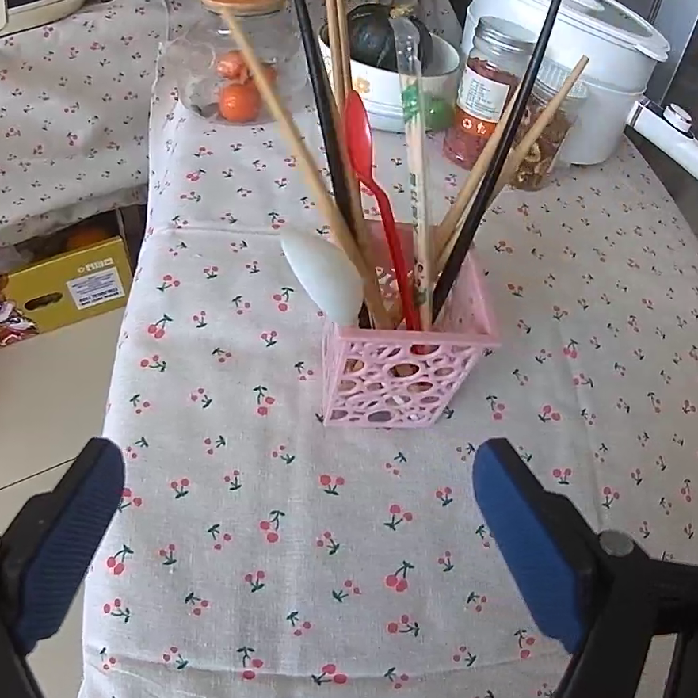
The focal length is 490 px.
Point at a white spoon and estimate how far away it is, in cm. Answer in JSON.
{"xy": [328, 276], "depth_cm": 19.3}
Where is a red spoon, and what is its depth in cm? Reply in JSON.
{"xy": [359, 143], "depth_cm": 20.7}
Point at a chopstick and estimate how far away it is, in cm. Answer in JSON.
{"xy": [333, 211], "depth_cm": 21.0}
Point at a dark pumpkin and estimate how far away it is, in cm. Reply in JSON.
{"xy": [372, 47], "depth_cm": 41.4}
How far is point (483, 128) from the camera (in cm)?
40.2
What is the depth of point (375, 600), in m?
0.221
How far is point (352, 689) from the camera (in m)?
0.189
